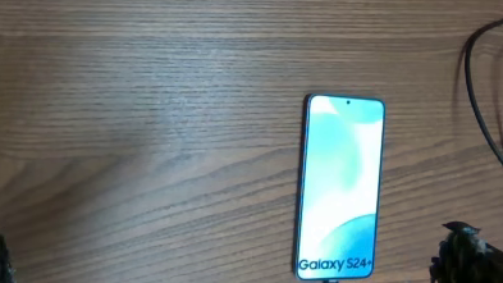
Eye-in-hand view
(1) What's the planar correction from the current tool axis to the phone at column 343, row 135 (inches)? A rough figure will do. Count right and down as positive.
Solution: (+4, +4)
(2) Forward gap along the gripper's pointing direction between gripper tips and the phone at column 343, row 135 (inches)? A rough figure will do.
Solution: 9
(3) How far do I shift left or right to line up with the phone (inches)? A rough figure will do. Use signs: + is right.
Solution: +4
